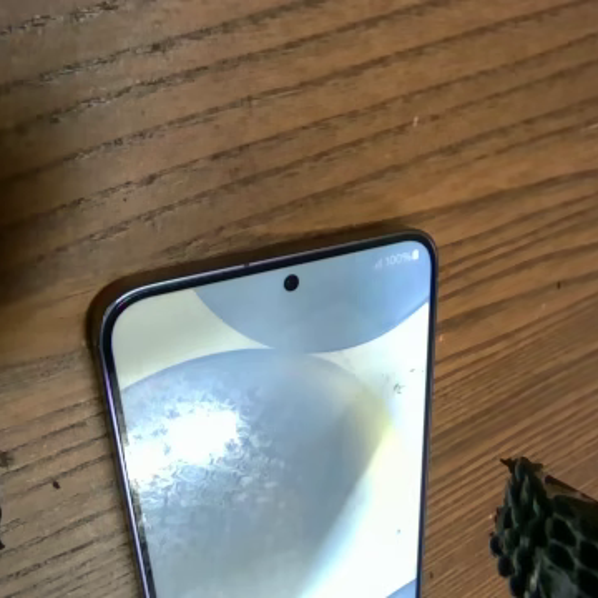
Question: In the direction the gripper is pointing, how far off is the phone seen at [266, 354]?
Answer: It's 2.2 centimeters.

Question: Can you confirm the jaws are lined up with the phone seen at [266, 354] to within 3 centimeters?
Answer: Yes

